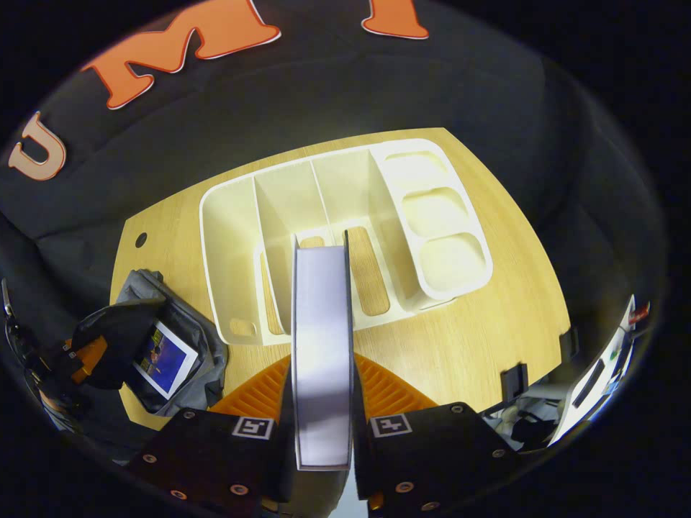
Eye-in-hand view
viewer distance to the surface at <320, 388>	109 millimetres
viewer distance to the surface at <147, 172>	389 millimetres
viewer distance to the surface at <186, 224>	488 millimetres
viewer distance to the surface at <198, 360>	317 millimetres
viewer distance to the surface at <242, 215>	338 millimetres
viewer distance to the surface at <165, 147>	360 millimetres
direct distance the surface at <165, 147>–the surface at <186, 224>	245 millimetres
